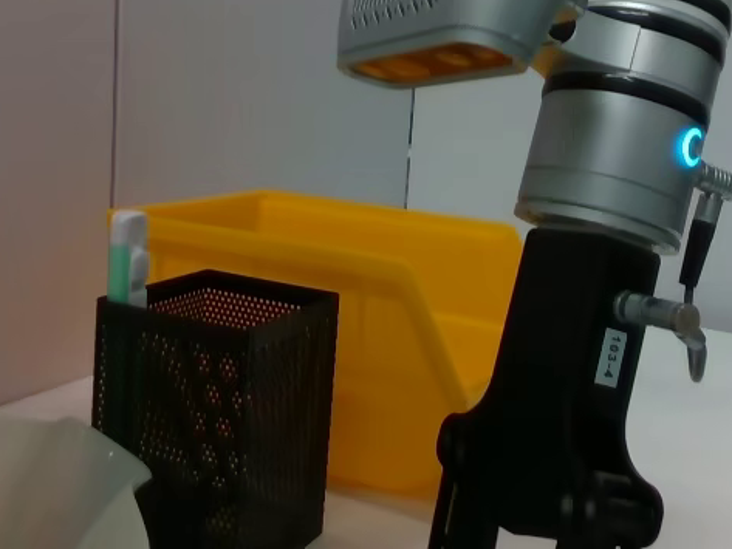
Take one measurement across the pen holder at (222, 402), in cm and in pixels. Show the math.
True size: about 9.6 cm
Edge pixels: (94, 405), (328, 417)
Apparent size = sqrt((328 - 94)^2 + (417 - 405)^2) = 234 px
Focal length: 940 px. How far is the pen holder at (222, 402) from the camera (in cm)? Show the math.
Depth = focal length * true size / apparent size = 940 * 9.6 / 234 = 38.6 cm
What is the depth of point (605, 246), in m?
0.29
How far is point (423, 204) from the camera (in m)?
0.94
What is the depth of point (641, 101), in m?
0.30
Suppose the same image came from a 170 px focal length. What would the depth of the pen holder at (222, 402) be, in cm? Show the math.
Depth = focal length * true size / apparent size = 170 * 9.6 / 234 = 7.0 cm
